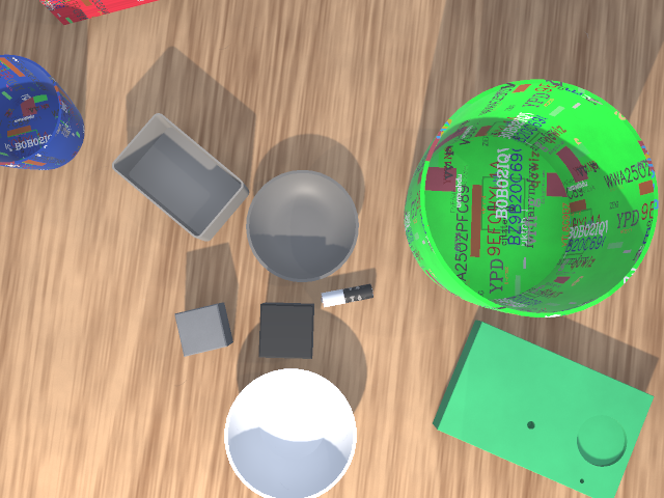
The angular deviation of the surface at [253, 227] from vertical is 37°.
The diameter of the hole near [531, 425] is 8 millimetres.
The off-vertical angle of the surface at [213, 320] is 89°.
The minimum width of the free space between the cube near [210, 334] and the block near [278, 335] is 30 millimetres.
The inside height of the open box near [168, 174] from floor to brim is 43 millimetres.
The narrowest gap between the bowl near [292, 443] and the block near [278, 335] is 10 millimetres.
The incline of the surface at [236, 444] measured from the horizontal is 64°.
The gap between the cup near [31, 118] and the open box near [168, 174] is 46 millimetres.
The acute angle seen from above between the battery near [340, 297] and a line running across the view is 11°.
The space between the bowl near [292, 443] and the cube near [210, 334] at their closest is 40 millimetres.
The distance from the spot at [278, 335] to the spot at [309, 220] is 122 millimetres.
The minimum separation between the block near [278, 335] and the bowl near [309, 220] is 21 millimetres.
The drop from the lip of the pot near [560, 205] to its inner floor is 137 millimetres.
